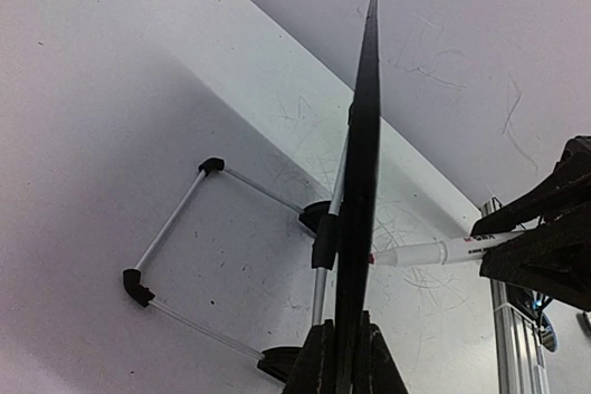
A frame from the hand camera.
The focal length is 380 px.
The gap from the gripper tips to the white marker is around 0.069 metres.
